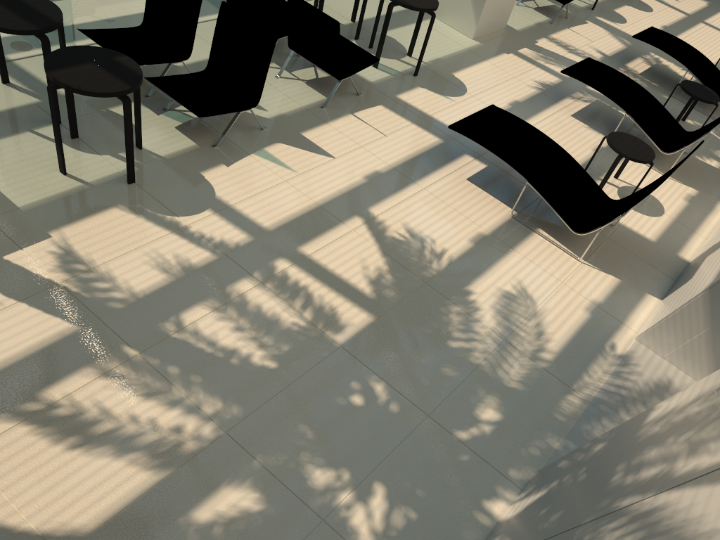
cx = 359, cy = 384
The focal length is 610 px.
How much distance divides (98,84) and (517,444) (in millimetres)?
3985

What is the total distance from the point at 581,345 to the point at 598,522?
281cm

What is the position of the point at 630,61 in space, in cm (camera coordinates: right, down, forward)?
(433, -517, 983)

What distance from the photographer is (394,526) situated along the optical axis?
12.1ft

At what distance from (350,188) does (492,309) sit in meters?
1.80

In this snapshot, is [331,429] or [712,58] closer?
[331,429]

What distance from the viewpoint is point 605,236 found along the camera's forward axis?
6336 millimetres

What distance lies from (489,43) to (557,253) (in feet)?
15.4

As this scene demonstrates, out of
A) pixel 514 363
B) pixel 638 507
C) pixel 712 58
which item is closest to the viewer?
pixel 638 507

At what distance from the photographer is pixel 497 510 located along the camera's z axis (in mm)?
3946

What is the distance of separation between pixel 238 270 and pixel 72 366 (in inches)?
57.2

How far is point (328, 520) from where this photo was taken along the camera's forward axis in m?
3.62

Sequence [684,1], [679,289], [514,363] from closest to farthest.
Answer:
[514,363], [679,289], [684,1]

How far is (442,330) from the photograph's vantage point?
486cm

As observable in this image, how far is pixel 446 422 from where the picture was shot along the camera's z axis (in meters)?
4.29

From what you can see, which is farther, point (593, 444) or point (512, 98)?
point (512, 98)

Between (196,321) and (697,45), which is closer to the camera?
(196,321)

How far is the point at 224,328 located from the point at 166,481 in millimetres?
1258

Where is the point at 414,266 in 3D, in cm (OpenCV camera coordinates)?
(47, -101, 527)

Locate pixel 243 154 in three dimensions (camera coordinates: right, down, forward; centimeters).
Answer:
(-108, -213, 569)

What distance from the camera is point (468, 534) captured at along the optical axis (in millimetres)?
3783

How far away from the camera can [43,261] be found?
4316mm

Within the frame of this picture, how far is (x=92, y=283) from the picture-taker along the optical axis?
4.30 meters
